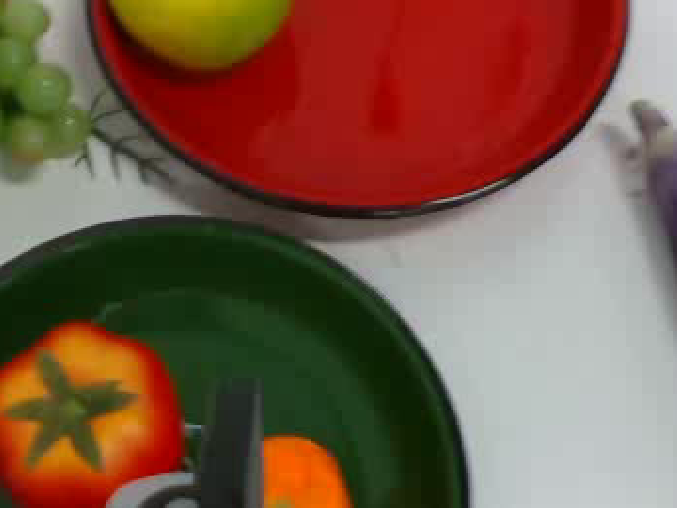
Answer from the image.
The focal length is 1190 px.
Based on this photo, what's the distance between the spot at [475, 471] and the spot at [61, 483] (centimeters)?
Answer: 15.8 centimeters.
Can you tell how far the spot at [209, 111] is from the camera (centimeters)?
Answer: 52.2 centimeters.
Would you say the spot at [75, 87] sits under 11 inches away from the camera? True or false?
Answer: False.
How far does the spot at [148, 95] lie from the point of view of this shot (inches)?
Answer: 19.9 inches.
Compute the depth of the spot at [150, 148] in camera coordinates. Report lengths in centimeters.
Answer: 51.7 centimeters.
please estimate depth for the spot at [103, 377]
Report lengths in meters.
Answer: 0.418 meters.
